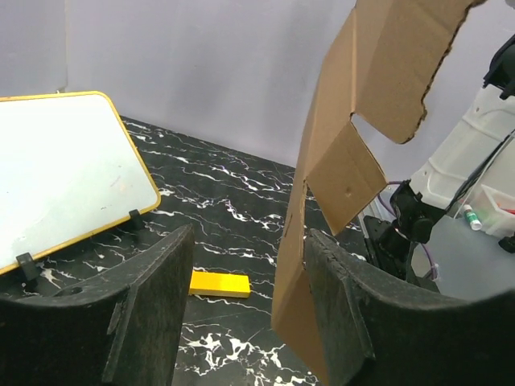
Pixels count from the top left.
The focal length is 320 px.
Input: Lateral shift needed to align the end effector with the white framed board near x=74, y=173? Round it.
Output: Maybe 10 inches left.
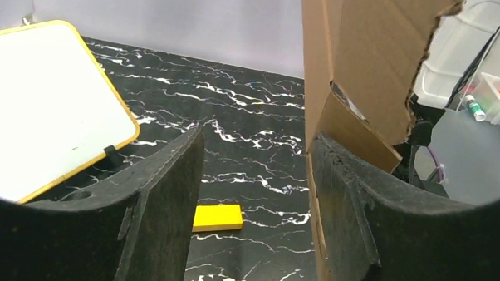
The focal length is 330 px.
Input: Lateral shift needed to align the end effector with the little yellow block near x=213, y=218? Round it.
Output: Maybe 2 inches left.
